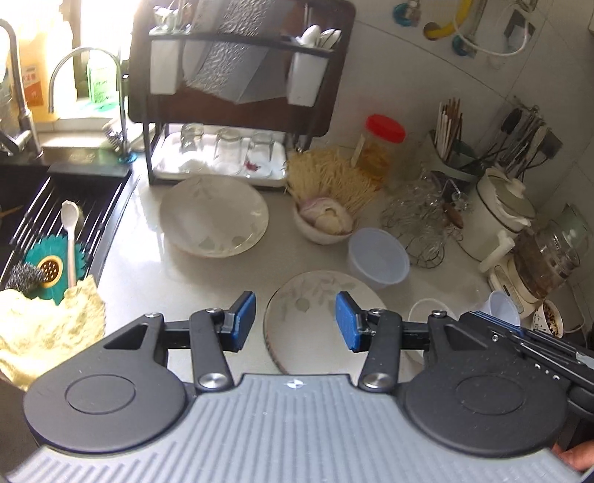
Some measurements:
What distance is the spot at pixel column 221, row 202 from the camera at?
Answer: 49.9 cm.
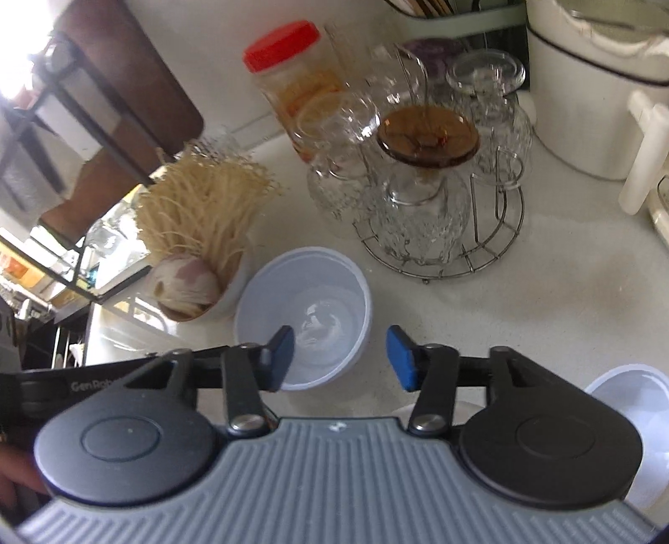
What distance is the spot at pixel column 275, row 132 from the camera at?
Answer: 44.9 cm.
